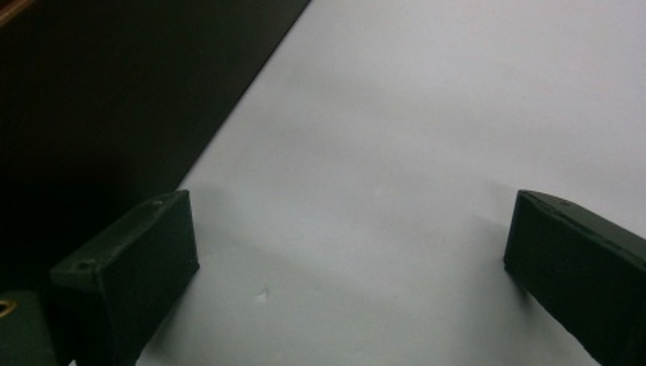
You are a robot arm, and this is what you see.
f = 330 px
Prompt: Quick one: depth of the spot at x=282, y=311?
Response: 10.9 cm

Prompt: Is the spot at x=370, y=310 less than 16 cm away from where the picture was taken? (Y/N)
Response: Y

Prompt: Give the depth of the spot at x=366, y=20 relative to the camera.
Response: 16.2 cm

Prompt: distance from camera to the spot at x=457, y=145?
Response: 13.2 cm

